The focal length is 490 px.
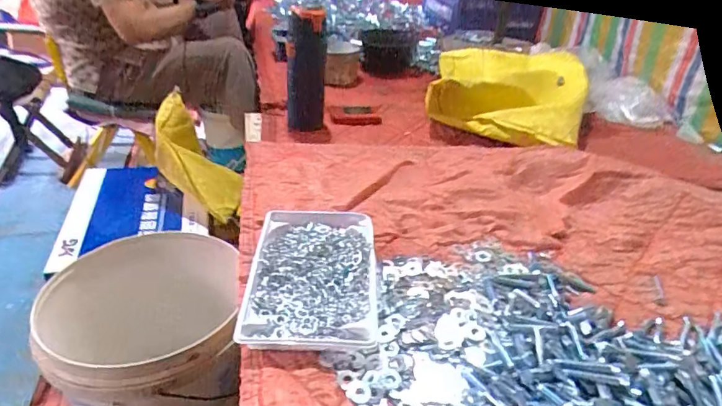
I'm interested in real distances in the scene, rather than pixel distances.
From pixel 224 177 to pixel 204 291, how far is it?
0.351 m

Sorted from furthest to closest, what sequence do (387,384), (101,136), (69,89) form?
(101,136) > (69,89) > (387,384)

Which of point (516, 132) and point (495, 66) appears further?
point (495, 66)

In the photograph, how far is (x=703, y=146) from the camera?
0.971m

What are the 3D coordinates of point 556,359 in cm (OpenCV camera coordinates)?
(18.9, 15.1, 47.5)

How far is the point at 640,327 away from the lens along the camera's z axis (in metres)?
0.571

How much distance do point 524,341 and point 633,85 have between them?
0.788 metres

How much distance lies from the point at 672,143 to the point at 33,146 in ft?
4.944

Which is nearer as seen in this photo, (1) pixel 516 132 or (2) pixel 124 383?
(2) pixel 124 383

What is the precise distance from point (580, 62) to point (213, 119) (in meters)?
0.929

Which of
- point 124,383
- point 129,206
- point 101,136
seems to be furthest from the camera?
point 101,136

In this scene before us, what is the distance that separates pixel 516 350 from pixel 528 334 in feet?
0.082

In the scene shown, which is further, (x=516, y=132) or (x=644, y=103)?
(x=644, y=103)

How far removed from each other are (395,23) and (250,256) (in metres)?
0.537

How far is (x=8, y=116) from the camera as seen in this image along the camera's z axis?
1134 millimetres

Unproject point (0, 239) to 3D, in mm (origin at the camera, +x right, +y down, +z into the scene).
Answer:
(-909, 91, 1239)

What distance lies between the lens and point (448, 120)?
899mm

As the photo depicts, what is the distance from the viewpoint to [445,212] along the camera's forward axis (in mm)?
733

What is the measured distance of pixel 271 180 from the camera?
767 millimetres

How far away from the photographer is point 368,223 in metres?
0.687

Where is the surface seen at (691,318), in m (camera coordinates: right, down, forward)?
(0.394, 0.138, 0.585)

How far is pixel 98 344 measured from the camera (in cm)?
76.6

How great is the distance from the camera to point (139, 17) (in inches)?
35.51
